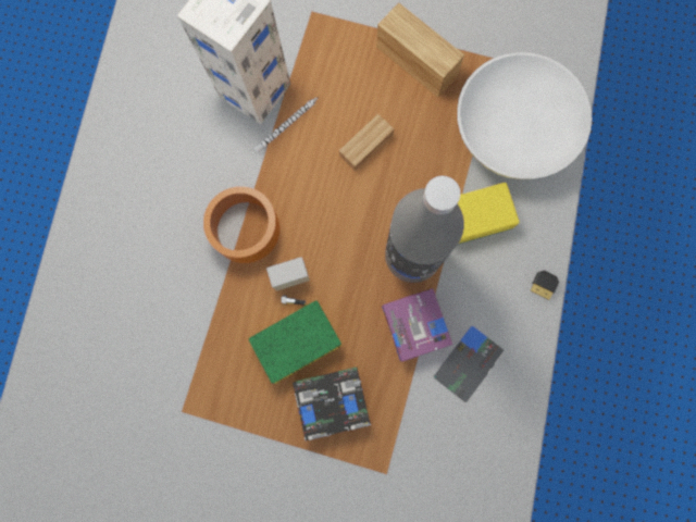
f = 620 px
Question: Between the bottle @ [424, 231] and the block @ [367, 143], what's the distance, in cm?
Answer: 26.9

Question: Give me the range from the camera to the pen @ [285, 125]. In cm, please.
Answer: 86.3

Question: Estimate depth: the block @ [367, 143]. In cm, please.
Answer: 84.1

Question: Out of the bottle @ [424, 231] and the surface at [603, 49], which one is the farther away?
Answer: surface at [603, 49]

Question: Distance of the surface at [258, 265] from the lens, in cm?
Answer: 83.9

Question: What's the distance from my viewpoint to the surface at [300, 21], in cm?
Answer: 89.9

